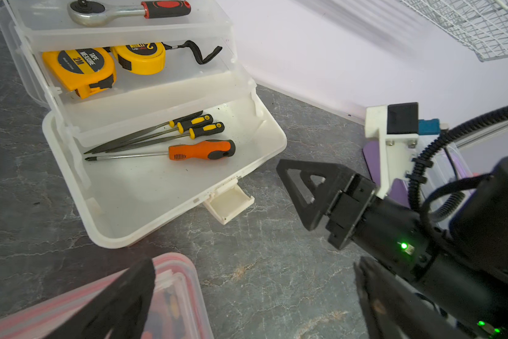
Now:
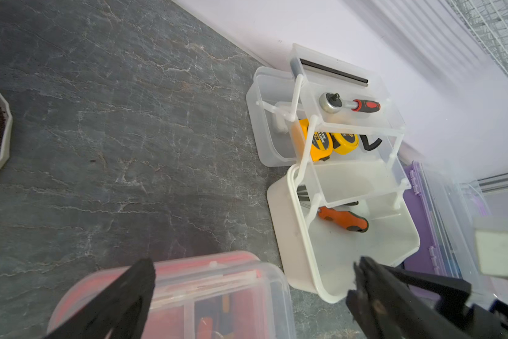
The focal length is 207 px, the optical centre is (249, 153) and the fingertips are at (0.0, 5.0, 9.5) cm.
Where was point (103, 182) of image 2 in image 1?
[50, 221]
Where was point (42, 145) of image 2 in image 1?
out of view
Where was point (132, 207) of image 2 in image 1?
[84, 240]
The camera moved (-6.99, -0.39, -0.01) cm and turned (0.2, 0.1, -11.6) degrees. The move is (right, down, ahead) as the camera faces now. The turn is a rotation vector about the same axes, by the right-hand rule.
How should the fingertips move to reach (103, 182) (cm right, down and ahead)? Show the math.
Same point in image 1: (50, 221)
Lens distortion: small
Without the rotation = (50, 221) rotated by (-0.2, -0.1, 11.6) degrees = (39, 180)
Disparity in x = 39 - 103 = -64 px
Pixels from centre = 39 - 249 = -210 px
Depth = (focal length * move right - pixels from centre * move ahead) / disparity = (207 * (-6.99) - (-210) * (-0.01)) / (-64) = (-1446.93 - 2.1) / (-64) = -1449.03 / (-64) = 22.6 cm
Right of the camera ≈ -16.0 cm
Down from the camera ≈ 3.0 cm
Offset = (right, down, depth) - fingertips = (-16.0, 3.0, 22.6) - (0.0, 5.0, 9.5) = (-16.0, -2.0, 13.1) cm
Is that point where the fingertips would close? no
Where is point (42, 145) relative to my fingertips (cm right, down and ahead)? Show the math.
Same point in image 1: out of view, so can't triangulate
Depth by eye ≈ 21.5 cm
Right of the camera ≈ -21.7 cm
Down from the camera ≈ -0.7 cm
Offset = (right, down, depth) - fingertips = (-21.7, -0.7, 21.5) - (0.0, 5.0, 9.5) = (-21.7, -5.7, 12.0) cm
Is that point where the fingertips would close? no
